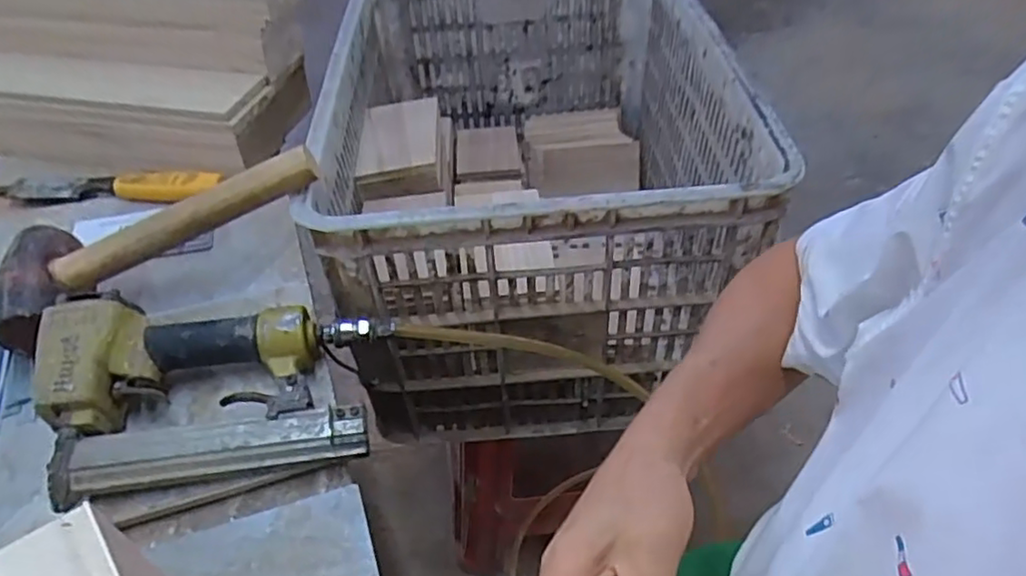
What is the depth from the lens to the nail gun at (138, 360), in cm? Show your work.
Opposite edges: (31, 385), (375, 330)
True size parallel to the image plane ≈ 26.5 cm
Size in the image = √((375 − 31)² + (385 − 330)²) = 348 px
Focal length ≈ 640 px
Depth = focal length × true size / size in the image = 640 × 26.5 / 348 = 48.7 cm
